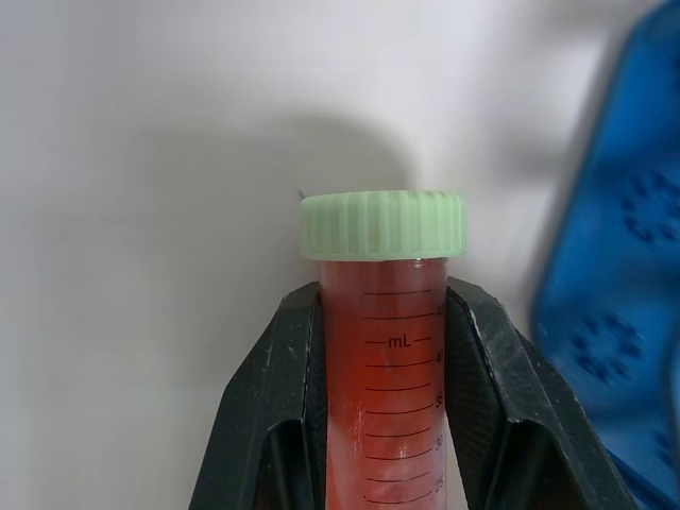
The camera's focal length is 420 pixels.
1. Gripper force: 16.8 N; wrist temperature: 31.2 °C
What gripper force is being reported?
The reported gripper force is 16.8 N.
2. Depth difference? pixel [532, 285] vs. pixel [508, 492].
5.1 centimeters
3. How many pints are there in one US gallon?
There are 8 pints in one US gallon.
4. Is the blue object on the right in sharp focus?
No, the blue object on the right looks blurry.
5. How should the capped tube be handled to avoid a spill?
Keep it upright, grip gently
6. which of pixel [303, 228] and pixel [553, 122] does the camera see from farther away
pixel [553, 122]
7. Tell me the distance from the camera to the loose red tube near [383, 394].
8.2 centimeters
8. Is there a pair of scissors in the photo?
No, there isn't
